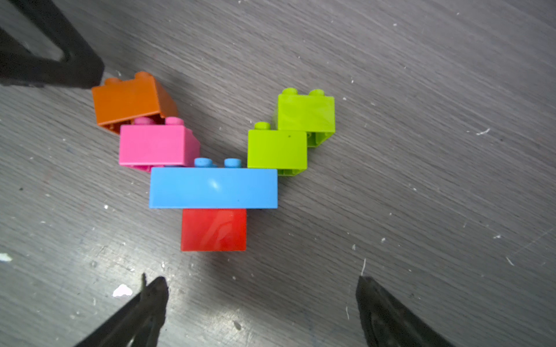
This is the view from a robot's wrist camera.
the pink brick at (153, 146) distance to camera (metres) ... 0.096
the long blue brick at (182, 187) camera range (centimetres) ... 9.5
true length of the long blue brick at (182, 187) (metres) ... 0.062
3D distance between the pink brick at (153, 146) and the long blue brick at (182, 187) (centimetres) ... 2.4
